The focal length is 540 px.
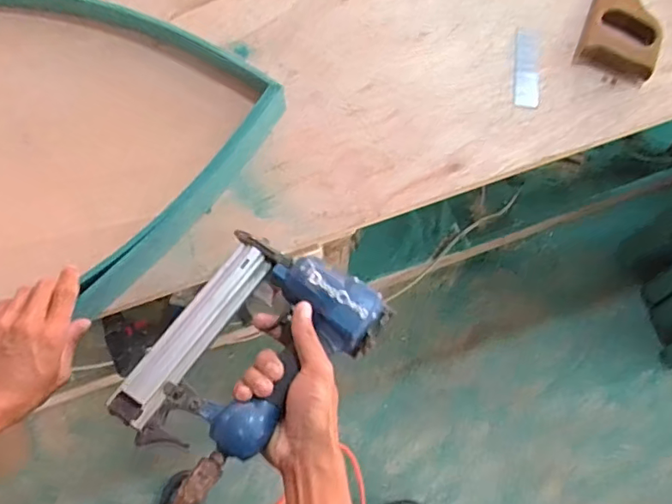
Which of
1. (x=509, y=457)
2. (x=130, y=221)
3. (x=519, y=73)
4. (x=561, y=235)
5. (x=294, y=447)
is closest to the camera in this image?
(x=294, y=447)

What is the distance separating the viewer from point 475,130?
64.6cm

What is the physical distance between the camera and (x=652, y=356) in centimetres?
132.9

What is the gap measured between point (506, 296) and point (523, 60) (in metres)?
0.84

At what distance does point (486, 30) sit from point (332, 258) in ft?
1.48

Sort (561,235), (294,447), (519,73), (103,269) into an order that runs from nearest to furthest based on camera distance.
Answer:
(294,447) < (103,269) < (519,73) < (561,235)

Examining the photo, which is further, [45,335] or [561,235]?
[561,235]

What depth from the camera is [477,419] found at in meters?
1.30

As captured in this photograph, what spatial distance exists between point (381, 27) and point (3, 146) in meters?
0.47

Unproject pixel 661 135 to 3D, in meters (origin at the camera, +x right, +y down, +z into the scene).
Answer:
(0.839, -0.299, 1.393)

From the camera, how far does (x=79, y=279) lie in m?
0.54

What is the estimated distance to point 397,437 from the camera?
4.221 ft

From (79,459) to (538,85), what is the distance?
1.28m

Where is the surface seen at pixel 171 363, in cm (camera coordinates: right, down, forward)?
(-14.7, 10.0, 49.0)

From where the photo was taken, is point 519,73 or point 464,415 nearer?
point 519,73

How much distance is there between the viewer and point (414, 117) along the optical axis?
0.65 meters

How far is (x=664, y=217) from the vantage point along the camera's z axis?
4.200ft

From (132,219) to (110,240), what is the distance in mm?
33

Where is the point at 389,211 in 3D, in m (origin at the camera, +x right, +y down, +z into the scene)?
(0.062, -0.047, 0.624)

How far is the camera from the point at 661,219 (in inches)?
50.67

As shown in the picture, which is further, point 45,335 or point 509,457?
point 509,457

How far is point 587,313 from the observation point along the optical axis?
1385 mm

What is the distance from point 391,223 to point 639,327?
70.5 centimetres
